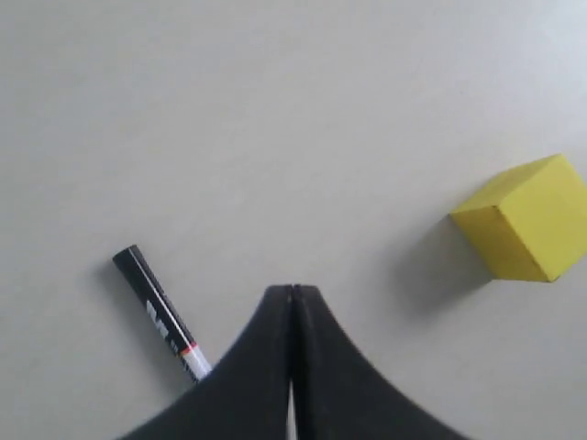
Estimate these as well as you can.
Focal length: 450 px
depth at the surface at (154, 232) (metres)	0.30
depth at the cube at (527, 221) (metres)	0.28
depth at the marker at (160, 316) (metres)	0.29
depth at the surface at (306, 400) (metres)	0.08
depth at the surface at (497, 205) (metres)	0.28
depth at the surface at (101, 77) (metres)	0.31
